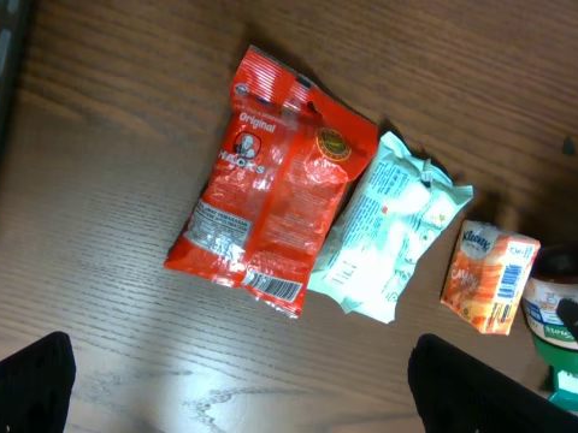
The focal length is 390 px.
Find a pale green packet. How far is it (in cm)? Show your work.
Location: (402, 208)
Edge pixels: (339, 302), (430, 161)
Apparent size = √((430 − 339)² + (302 − 161)²) = 168 px
Real size ≈ 12.7 cm
Depth = focal length × real size ÷ apparent size = 390 × 12.7 ÷ 168 = 29.5 cm
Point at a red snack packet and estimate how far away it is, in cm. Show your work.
Location: (299, 146)
Edge pixels: (237, 286), (315, 86)
Apparent size = √((315 − 237)² + (286 − 86)²) = 215 px
Real size ≈ 15.0 cm
Depth = focal length × real size ÷ apparent size = 390 × 15.0 ÷ 215 = 27.2 cm
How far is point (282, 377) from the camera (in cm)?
33.8
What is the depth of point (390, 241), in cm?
28.7
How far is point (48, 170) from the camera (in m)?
0.285
